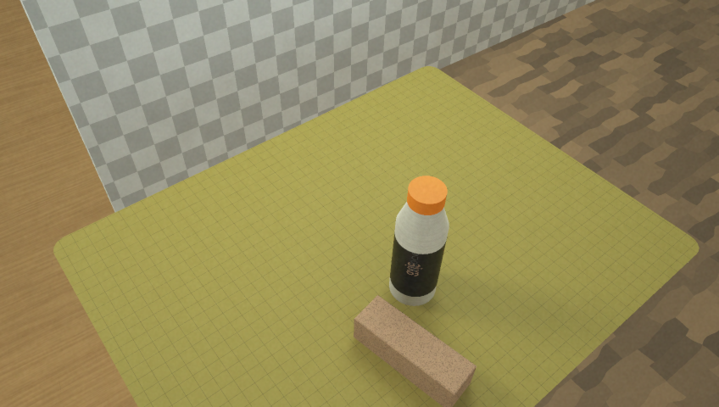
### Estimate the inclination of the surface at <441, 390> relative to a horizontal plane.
89°

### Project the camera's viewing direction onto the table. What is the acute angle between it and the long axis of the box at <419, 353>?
51°

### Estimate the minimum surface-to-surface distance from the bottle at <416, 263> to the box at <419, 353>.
0.024 metres

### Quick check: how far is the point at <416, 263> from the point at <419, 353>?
0.072 metres

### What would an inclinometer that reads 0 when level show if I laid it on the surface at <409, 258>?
90°

